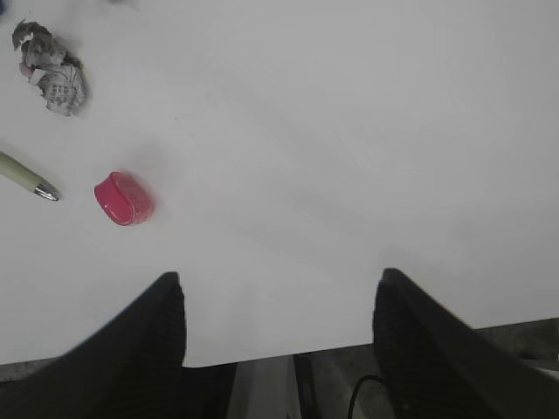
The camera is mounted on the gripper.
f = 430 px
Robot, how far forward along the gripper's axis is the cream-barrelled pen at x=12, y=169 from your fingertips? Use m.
Around 0.203 meters to go.
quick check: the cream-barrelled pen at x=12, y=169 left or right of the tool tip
Left!
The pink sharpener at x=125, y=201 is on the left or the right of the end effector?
Left, judging by the image.
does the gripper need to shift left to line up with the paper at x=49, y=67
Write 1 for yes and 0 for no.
1
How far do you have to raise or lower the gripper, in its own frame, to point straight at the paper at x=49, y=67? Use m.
The up/down offset of the paper at x=49, y=67 from the tool axis, in the tool frame, is 0.028 meters up.
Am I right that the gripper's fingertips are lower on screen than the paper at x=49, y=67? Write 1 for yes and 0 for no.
1.
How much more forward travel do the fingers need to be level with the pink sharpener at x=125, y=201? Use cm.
Estimated 16.7 centimeters.
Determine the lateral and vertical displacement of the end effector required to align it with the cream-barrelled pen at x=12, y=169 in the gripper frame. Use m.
It's 0.191 meters to the left and 0.043 meters down in the gripper's frame.
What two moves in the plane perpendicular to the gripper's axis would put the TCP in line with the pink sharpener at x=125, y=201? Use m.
In the gripper's frame, pointing the fingers straight at the pink sharpener at x=125, y=201 calls for a shift of 0.100 meters to the left and 0.052 meters down.
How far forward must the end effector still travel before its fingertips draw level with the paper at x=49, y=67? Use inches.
About 8.6 inches.
